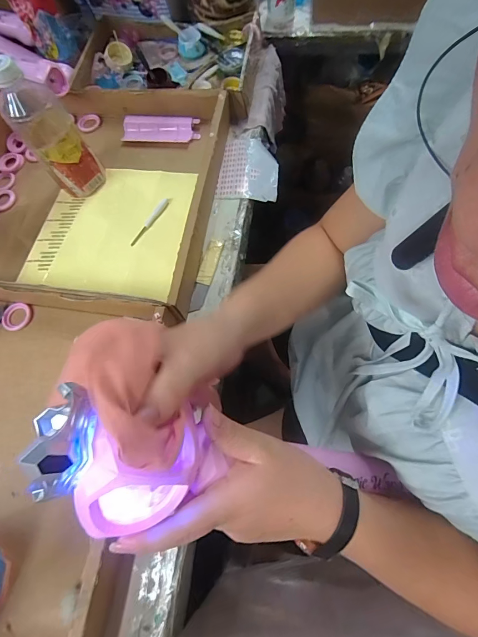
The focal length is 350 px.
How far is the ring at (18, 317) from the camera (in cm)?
45.5
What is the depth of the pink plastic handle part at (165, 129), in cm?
55.5
